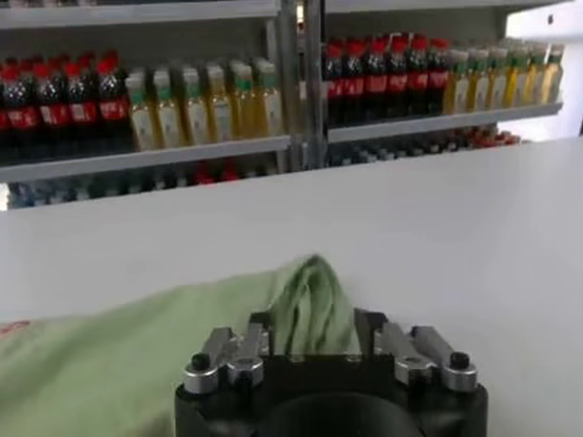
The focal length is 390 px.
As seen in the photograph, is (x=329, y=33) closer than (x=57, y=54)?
No

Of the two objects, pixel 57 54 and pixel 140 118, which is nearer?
pixel 140 118

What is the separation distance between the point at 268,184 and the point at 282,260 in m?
0.218

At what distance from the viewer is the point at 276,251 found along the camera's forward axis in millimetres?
422

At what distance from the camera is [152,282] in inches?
14.88

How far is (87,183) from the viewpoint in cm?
123.5

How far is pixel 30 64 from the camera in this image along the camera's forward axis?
108.5 cm

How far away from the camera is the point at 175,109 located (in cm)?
106.4

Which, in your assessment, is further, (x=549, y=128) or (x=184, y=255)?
(x=549, y=128)

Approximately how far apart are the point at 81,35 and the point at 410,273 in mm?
1271

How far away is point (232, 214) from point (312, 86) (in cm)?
62.5

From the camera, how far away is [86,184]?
1.233m

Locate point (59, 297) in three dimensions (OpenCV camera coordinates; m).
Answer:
(-0.214, 0.073, 0.360)

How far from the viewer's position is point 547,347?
28.2 centimetres

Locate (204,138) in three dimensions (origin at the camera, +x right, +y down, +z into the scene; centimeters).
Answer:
(-24.4, -22.5, 110.8)

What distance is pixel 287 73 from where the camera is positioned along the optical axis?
3.511 feet

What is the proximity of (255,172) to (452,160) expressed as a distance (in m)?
0.783
